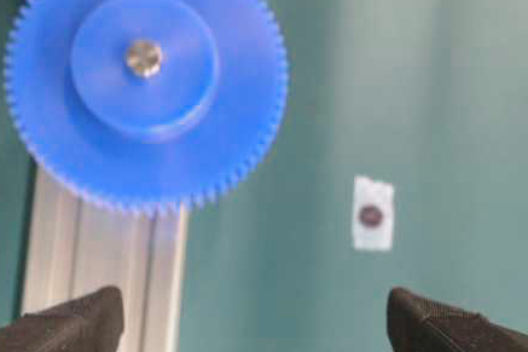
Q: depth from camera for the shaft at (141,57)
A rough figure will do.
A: Approximately 25 centimeters.
